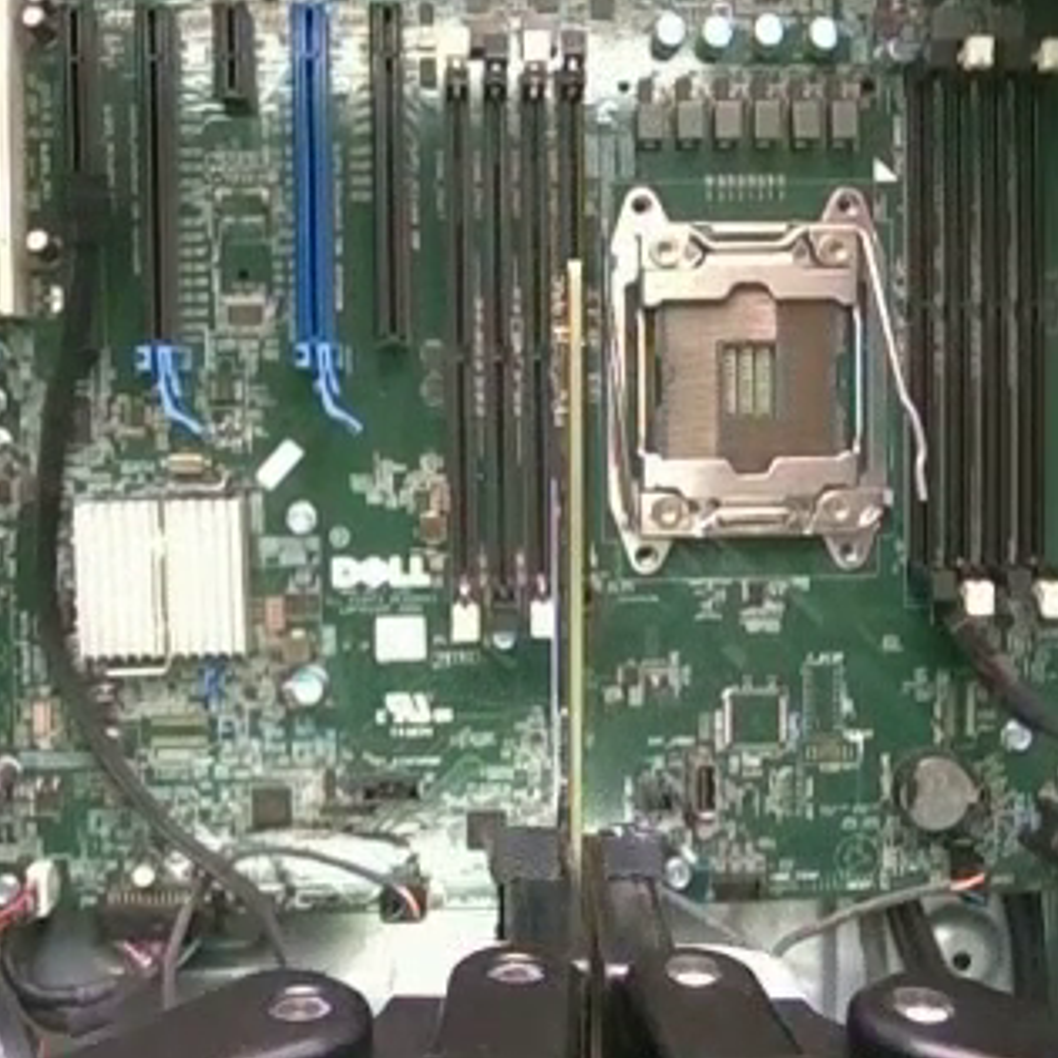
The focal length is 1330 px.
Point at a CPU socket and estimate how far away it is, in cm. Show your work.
Pixel: (737, 320)
Opposite edges: (748, 223), (748, 535)
Apparent size = 535 − 223 = 312 px
True size ≈ 8.4 cm
Depth = focal length × true size / apparent size = 1330 × 8.4 / 312 = 35.8 cm
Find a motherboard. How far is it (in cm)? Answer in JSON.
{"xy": [505, 334], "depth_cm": 35.6}
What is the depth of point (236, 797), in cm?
35.9
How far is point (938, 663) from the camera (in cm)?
36.5
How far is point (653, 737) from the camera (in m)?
0.363
